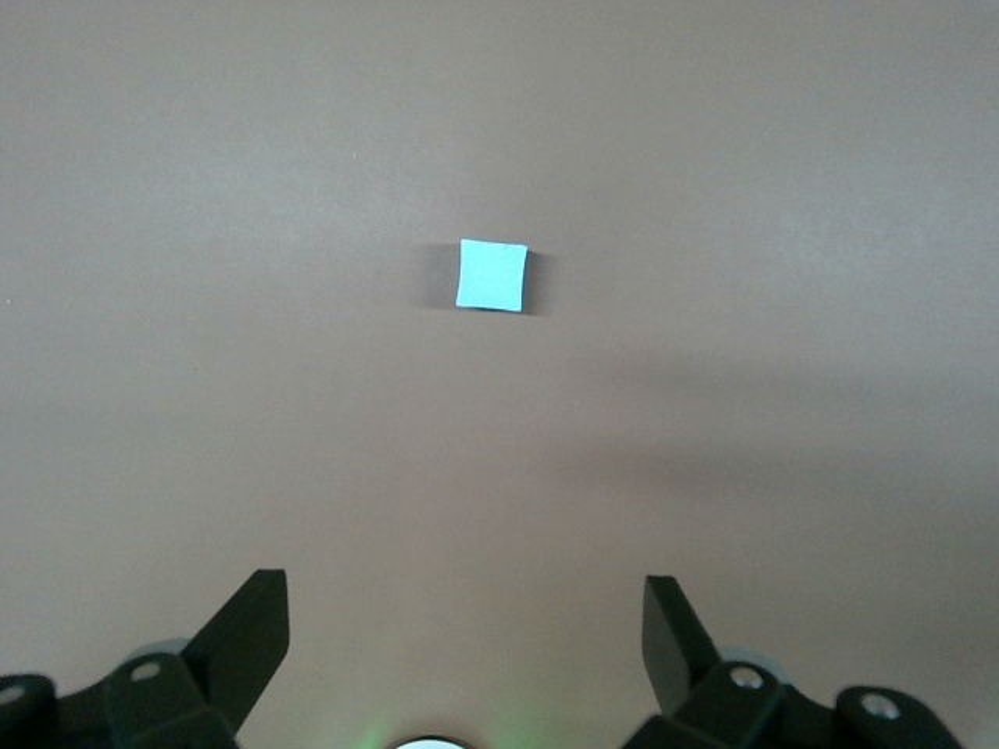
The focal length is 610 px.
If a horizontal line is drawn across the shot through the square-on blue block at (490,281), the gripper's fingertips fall below it.
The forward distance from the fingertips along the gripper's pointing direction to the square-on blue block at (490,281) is 0.398 m.
